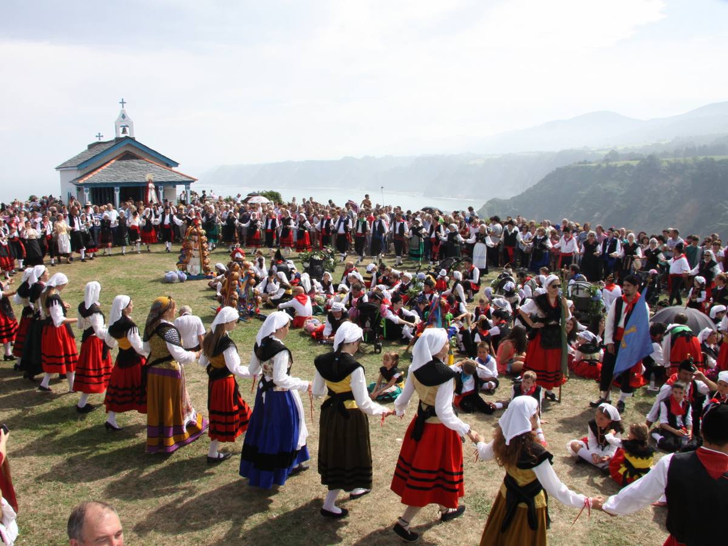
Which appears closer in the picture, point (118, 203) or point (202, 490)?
point (202, 490)

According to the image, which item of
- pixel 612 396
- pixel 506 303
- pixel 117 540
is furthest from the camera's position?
pixel 506 303

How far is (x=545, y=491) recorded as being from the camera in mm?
4021

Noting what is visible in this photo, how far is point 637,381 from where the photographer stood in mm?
8060

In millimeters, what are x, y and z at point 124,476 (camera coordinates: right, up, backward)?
(-2521, -2138, -5842)

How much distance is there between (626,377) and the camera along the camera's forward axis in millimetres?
7535

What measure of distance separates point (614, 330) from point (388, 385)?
3.03m

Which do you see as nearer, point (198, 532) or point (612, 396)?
point (198, 532)

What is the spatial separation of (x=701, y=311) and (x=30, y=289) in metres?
11.6

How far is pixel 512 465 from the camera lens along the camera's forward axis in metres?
3.78

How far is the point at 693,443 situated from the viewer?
636 cm

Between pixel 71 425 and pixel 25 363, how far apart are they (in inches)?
69.0

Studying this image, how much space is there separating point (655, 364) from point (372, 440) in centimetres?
469

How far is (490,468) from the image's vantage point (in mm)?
6201

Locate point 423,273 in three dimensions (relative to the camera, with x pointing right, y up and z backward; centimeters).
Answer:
(126, -2, -1202)

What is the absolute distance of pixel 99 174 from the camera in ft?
89.4

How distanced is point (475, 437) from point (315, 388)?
1.55 metres

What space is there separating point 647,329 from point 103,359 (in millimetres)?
7000

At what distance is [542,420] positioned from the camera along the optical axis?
7.46 metres

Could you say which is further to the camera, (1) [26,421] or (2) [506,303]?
(2) [506,303]

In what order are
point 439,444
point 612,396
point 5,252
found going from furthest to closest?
point 5,252 > point 612,396 > point 439,444

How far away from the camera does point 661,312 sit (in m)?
9.71

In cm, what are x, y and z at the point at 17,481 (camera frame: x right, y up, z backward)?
(-356, -214, -569)
